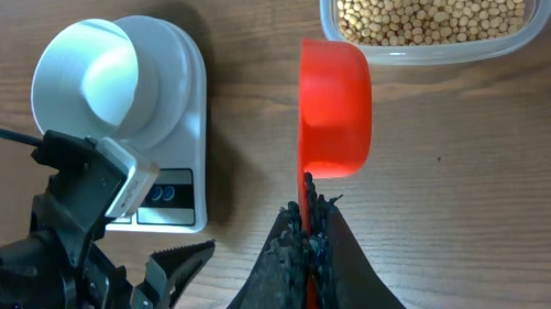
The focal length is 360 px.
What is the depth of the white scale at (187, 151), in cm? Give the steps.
Actual span ≈ 15.3 cm
Edge pixels: (35, 124), (207, 124)
Apparent span = 207 - 35 = 172 px
Distance = focal length · actual span / apparent span = 360 · 15.3 / 172 = 32.0 cm
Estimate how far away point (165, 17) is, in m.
0.406
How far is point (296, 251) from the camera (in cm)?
7.6
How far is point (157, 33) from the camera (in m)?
0.356
